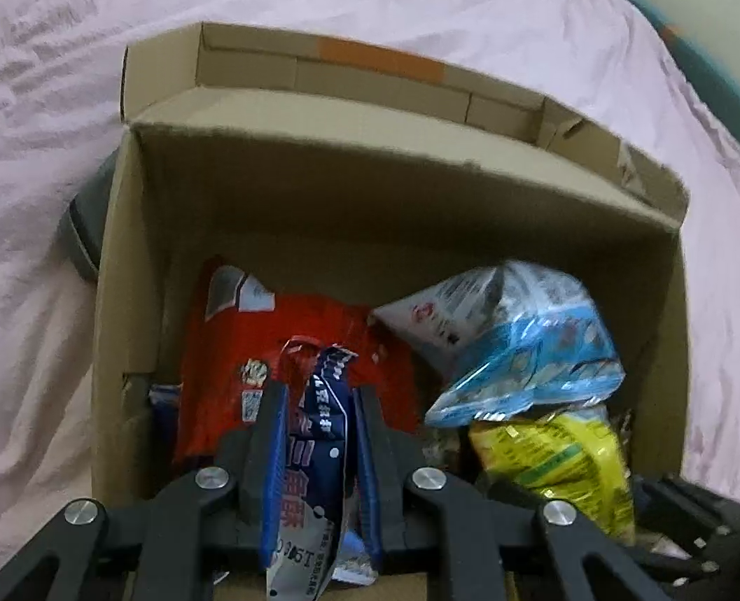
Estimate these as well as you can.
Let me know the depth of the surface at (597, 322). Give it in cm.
Its depth is about 19.1 centimetres.

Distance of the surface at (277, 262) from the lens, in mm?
The camera is 228 millimetres from the surface at (277, 262).

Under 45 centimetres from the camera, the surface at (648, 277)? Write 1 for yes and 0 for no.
1

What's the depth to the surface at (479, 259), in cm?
26.7 centimetres or so.

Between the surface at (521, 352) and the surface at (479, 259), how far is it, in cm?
The distance is about 10.8 centimetres.

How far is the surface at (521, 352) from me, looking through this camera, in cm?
It's roughly 17.0 centimetres from the lens.

